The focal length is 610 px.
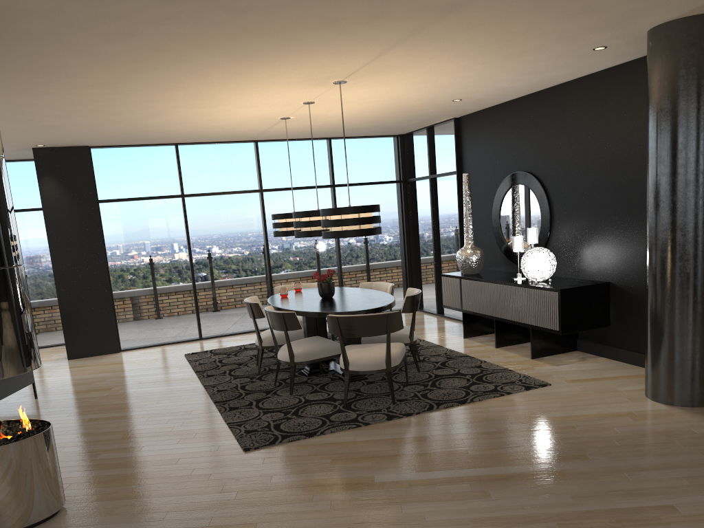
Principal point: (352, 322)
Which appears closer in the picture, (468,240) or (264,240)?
(468,240)

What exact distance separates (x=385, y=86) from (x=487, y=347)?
3042mm

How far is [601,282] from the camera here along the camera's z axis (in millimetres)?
5862

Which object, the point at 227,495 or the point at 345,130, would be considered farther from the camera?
the point at 345,130

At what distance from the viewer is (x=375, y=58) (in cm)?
452

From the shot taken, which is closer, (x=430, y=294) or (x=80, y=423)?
(x=80, y=423)

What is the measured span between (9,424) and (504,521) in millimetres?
2811

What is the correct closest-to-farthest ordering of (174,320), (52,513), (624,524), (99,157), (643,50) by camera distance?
(624,524)
(52,513)
(643,50)
(99,157)
(174,320)

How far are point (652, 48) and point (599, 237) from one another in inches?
78.4

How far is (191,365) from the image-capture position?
7125 mm

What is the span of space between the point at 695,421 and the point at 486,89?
374 cm

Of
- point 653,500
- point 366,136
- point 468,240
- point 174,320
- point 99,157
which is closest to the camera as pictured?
point 653,500

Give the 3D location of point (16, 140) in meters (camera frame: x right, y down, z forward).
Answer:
(-3.83, -2.07, 6.93)

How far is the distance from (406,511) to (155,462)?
196 cm

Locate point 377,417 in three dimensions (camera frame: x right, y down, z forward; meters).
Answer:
(0.20, 0.76, 4.81)

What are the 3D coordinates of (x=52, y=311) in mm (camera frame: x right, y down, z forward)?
(-4479, -166, 9079)

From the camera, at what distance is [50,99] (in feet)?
16.4

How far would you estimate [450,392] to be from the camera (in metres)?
5.31

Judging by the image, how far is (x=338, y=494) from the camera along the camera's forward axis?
3.58 meters

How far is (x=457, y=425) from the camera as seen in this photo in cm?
455

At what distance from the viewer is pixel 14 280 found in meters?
3.33

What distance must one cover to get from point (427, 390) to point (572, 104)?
321cm

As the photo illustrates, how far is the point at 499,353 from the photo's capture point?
656cm
